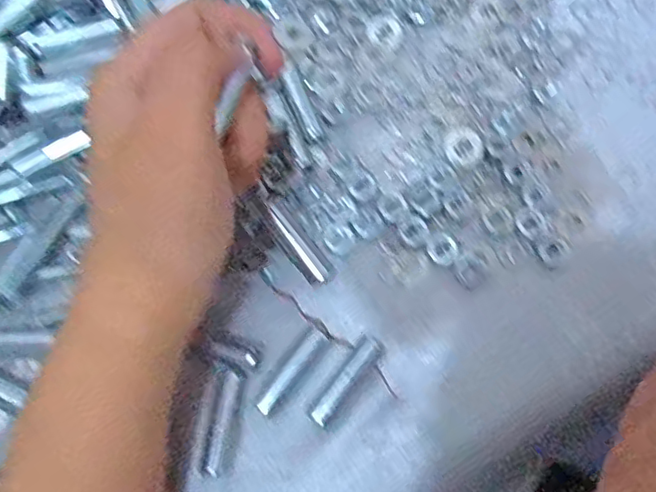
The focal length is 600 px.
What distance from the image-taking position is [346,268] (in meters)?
0.26

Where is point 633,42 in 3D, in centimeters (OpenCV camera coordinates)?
(14.8, -9.9, 28.1)

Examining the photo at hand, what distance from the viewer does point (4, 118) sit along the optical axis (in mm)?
280

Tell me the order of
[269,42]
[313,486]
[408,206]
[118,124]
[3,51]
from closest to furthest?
[118,124], [269,42], [313,486], [408,206], [3,51]

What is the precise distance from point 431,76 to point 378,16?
43 mm

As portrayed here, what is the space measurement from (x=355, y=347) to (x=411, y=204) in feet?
0.22

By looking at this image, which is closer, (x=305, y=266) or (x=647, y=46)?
(x=305, y=266)

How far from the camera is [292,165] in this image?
27.0 cm

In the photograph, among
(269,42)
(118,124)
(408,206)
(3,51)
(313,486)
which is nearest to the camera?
(118,124)

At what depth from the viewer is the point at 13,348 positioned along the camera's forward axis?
0.26 m

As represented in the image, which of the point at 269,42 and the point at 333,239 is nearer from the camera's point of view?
the point at 269,42

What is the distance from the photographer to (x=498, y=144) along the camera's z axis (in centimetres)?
26.3

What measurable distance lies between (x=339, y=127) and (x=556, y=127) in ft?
0.33

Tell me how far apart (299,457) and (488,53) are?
203 mm

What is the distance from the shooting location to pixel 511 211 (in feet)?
0.83

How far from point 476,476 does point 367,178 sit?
0.441 ft

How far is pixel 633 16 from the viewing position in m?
0.28

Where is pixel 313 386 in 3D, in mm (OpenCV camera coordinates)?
(-6, 57, 242)

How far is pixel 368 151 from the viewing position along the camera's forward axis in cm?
27.3

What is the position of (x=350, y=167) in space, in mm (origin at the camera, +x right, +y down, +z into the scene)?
(10, -36, 270)

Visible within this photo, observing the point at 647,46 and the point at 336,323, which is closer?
the point at 336,323

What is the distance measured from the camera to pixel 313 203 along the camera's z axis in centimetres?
26.7

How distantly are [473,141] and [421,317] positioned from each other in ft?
0.27
